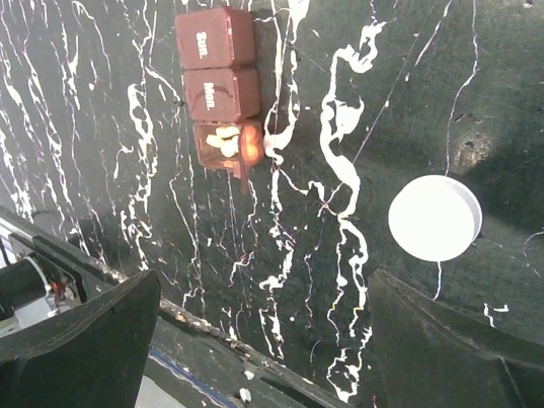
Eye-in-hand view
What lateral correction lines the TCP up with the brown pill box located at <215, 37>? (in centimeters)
2.5 centimeters left
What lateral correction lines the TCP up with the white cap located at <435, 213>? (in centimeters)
7.8 centimeters right
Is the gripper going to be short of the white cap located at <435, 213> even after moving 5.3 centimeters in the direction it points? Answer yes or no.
no
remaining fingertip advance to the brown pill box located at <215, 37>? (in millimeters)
approximately 123 millimeters
